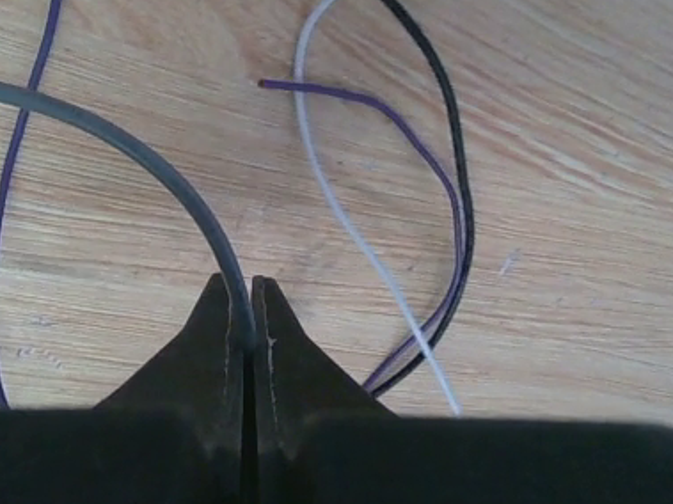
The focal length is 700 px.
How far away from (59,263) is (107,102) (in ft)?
0.130

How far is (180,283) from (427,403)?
106 mm

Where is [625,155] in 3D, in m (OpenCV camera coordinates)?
(0.089, -0.030, 0.224)

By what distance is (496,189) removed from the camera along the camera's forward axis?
0.206 m

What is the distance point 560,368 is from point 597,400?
34 millimetres

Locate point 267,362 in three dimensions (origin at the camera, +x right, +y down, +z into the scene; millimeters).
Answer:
(-10, 15, 95)

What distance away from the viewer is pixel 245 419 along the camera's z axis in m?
0.079

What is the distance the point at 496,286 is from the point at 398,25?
9.6 cm

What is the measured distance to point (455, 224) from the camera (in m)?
0.205

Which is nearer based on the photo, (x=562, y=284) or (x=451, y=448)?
(x=451, y=448)

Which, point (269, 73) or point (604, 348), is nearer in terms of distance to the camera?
point (269, 73)

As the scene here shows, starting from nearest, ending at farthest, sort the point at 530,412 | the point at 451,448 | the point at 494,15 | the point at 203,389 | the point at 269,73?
the point at 451,448 < the point at 203,389 < the point at 269,73 < the point at 494,15 < the point at 530,412

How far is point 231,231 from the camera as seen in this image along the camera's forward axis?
0.172 metres

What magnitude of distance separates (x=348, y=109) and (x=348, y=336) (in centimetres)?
7.1

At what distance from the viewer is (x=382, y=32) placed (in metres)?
0.164

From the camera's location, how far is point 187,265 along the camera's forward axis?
171 millimetres

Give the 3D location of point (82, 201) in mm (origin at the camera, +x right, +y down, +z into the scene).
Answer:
(-56, -11, 150)

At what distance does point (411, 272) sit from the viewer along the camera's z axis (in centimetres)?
20.6

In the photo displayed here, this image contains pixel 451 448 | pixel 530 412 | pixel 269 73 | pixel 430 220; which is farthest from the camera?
pixel 530 412

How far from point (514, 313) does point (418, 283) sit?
1.75 inches

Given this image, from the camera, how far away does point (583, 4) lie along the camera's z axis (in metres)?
0.187

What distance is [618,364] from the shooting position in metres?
0.282

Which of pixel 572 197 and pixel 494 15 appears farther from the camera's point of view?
pixel 572 197
